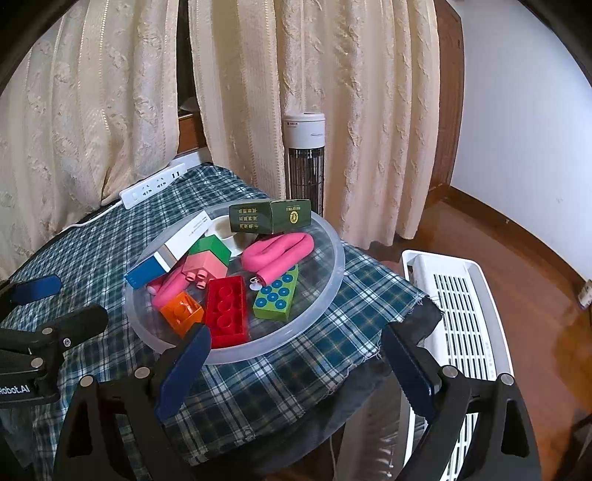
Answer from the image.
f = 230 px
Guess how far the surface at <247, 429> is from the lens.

121 millimetres

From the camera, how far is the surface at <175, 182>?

483 millimetres

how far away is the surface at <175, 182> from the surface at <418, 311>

563 millimetres

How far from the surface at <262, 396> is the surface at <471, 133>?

2503 millimetres

